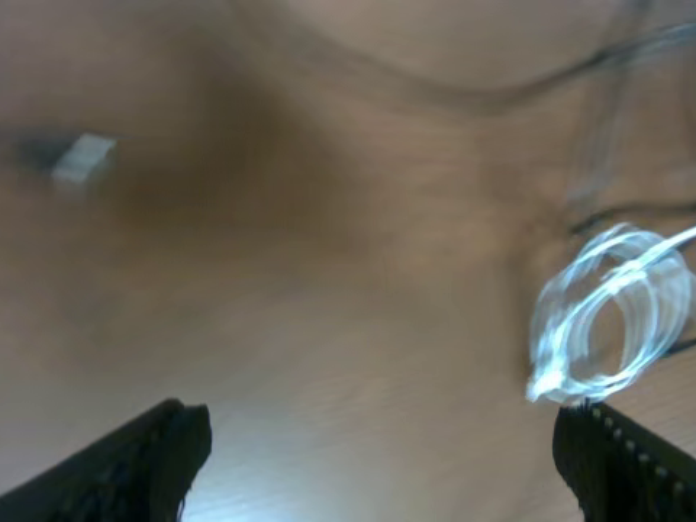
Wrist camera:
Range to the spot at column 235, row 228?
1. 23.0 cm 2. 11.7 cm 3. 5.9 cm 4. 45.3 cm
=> 1
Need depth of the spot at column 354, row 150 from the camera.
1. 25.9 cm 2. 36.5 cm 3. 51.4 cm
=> 1
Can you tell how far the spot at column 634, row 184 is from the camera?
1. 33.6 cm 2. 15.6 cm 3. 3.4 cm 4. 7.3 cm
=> 1
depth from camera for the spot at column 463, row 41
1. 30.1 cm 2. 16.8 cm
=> 1
